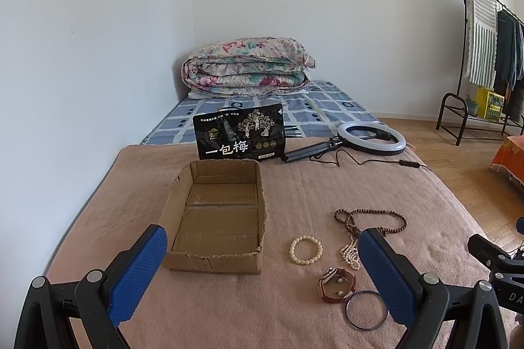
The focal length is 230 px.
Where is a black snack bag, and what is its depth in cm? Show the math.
Location: (241, 132)
Edges: (195, 138), (284, 130)
Size in pixels = √((284 − 195)² + (138 − 130)²) = 89 px
Actual size ≈ 23.7 cm
Distance from the camera = focal length × actual size / size in pixels = 230 × 23.7 / 89 = 61.2 cm
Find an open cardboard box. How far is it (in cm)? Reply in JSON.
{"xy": [218, 218], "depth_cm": 43.9}
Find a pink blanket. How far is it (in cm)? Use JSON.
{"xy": [297, 188], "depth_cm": 52.5}
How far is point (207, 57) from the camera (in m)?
1.11
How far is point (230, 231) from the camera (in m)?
0.41
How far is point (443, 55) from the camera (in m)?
1.51
